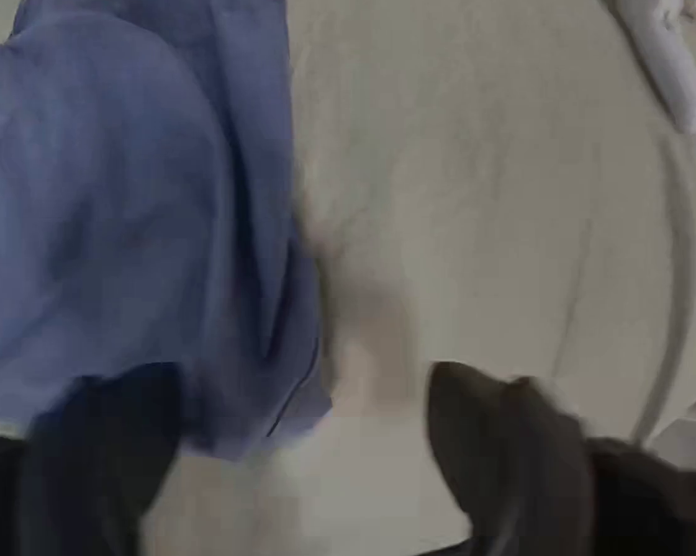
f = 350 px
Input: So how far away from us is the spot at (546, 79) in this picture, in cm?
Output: 13.9 centimetres
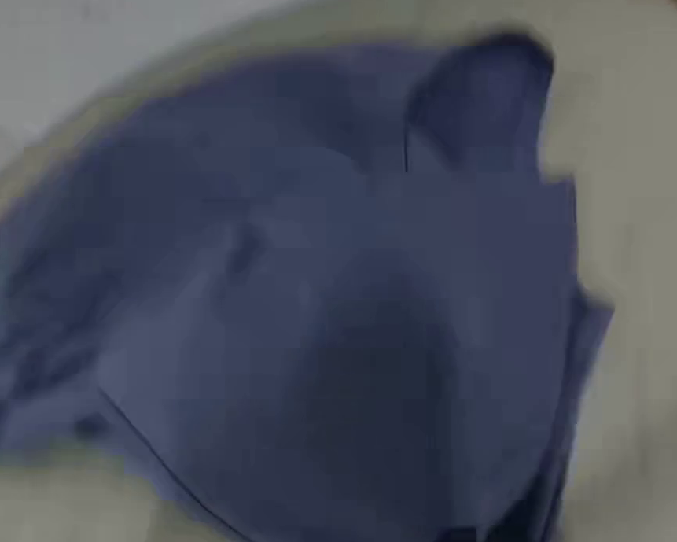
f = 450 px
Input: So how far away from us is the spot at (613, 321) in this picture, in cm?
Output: 12.4 centimetres
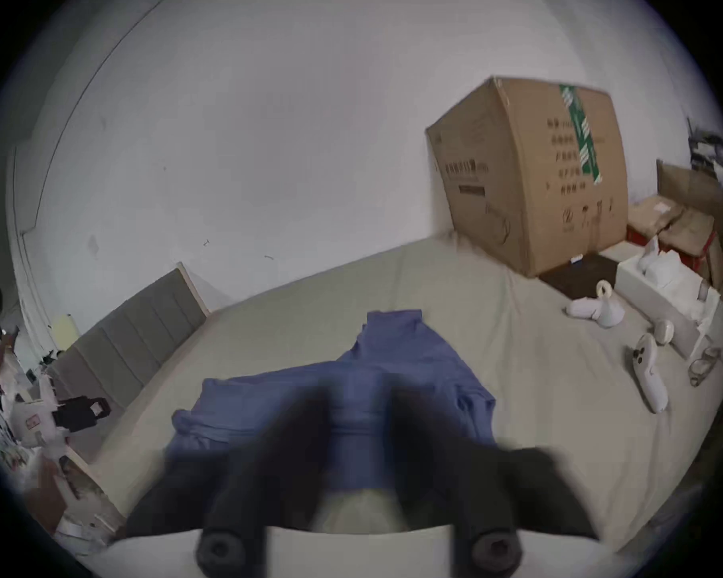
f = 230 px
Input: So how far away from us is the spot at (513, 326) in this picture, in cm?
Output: 37.9 centimetres
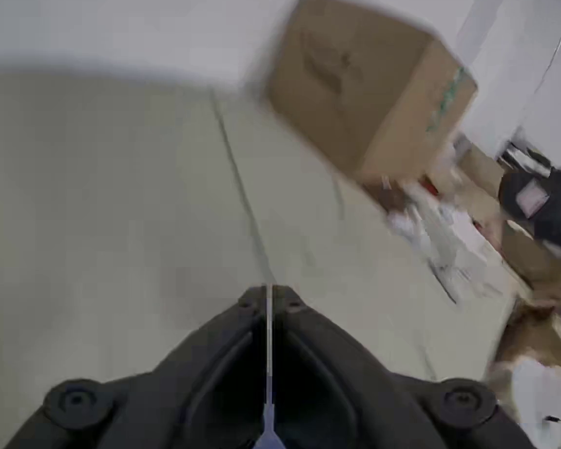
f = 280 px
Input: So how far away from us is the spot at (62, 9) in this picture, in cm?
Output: 46.7 centimetres
